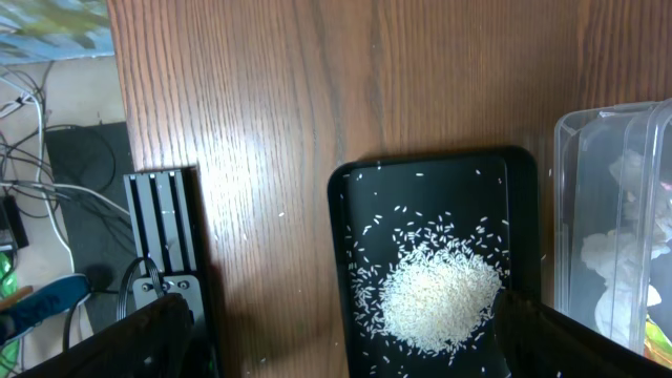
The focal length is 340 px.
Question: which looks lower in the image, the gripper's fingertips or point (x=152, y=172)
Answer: the gripper's fingertips

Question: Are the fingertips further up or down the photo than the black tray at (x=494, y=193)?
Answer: down

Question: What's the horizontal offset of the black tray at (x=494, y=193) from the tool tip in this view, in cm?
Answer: right by 15.7 cm

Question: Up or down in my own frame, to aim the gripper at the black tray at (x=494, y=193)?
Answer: down

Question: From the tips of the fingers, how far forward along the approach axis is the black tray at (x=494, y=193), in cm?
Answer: approx. 23.6 cm

